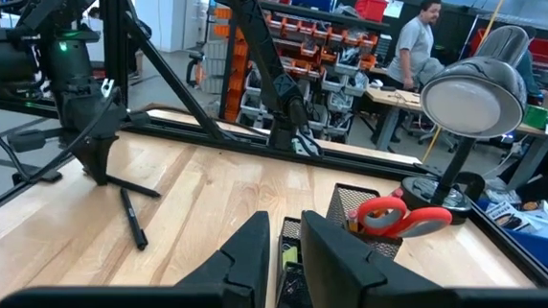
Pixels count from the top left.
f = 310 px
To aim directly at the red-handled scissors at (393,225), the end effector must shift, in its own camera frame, down.
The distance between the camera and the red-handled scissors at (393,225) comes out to 26.2 centimeters.
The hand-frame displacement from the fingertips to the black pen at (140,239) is 14.4 centimeters left, 14.8 centimeters down and 21.6 centimeters forward.
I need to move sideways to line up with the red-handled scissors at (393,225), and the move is 10.8 centimeters right.
